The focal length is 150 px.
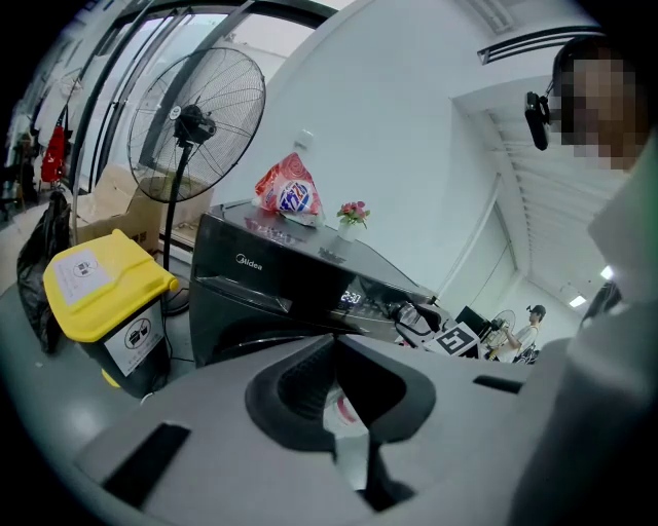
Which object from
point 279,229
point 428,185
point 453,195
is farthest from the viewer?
point 453,195

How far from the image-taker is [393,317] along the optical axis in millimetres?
371

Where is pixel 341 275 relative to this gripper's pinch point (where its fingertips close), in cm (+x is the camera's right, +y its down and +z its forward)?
(1.0, -2.6, 16.9)

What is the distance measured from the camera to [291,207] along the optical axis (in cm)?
42.5

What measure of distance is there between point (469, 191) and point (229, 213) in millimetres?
1965

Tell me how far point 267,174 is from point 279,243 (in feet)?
0.94

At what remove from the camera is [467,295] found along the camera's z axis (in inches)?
86.67

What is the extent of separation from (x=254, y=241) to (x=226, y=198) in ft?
2.80

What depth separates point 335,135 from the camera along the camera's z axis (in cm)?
79.6

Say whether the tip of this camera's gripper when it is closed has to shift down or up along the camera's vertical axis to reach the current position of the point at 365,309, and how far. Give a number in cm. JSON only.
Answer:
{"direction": "down", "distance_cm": 5.4}

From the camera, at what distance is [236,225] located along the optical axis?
0.22 metres

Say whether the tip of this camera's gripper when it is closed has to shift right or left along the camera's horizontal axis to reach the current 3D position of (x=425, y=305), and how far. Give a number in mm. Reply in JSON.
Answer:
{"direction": "right", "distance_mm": 233}

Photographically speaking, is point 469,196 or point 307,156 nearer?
point 307,156

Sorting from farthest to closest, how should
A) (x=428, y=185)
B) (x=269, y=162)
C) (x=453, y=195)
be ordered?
(x=453, y=195), (x=428, y=185), (x=269, y=162)

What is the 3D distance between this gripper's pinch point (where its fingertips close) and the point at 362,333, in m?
0.28

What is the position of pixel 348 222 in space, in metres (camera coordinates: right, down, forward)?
(0.060, -0.142, 0.562)

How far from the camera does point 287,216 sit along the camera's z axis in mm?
451

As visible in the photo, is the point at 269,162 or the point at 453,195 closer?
the point at 269,162

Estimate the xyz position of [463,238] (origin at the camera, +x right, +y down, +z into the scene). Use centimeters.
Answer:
(148.9, -24.8, 144.2)

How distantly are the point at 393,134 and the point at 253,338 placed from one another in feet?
4.30

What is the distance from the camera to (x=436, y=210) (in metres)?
1.19

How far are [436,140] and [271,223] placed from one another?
1443mm

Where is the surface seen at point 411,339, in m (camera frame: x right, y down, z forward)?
(0.173, 0.171, 0.292)

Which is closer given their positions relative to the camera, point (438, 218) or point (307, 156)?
point (307, 156)

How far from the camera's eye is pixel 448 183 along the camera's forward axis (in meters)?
1.11

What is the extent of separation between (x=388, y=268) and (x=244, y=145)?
0.71m

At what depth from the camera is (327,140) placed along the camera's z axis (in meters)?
0.80
